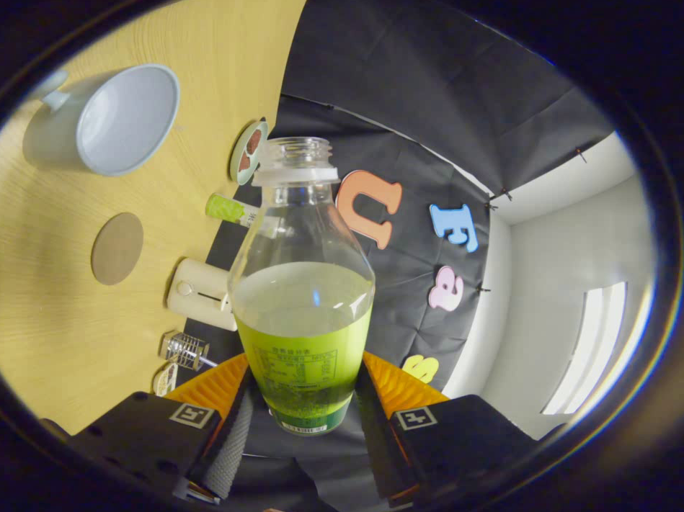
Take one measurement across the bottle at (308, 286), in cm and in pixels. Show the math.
Real span ≈ 5.7 cm
Edges: (230, 272), (372, 298)
Span in the image = sqrt((372 - 230)^2 + (298 - 272)^2) = 144 px
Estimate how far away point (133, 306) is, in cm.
35.0
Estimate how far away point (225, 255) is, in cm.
73.8
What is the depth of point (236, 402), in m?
0.079
